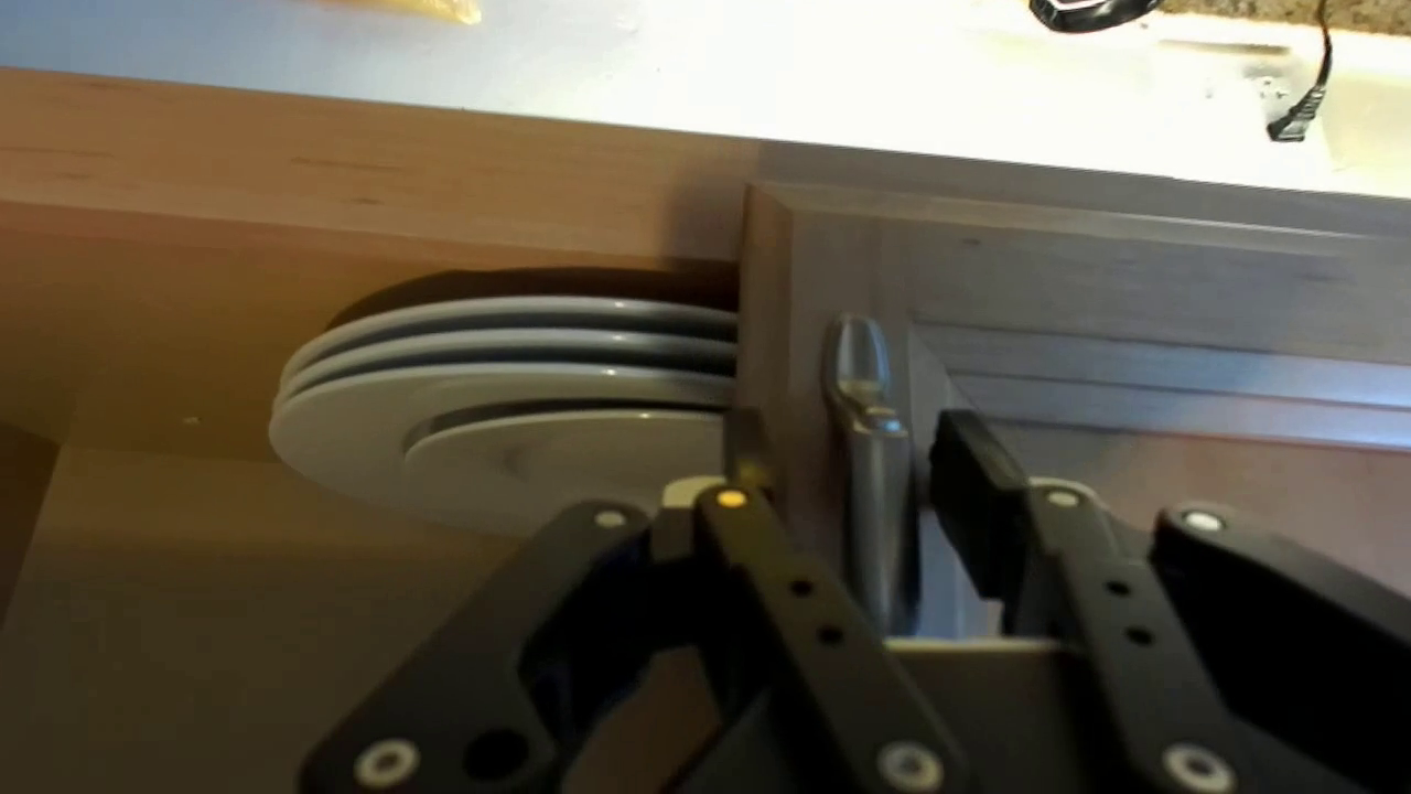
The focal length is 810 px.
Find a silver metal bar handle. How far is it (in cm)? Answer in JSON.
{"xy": [879, 511], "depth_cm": 15.5}
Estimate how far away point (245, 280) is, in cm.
24.2
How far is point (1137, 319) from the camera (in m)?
0.199
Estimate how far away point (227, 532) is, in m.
0.461
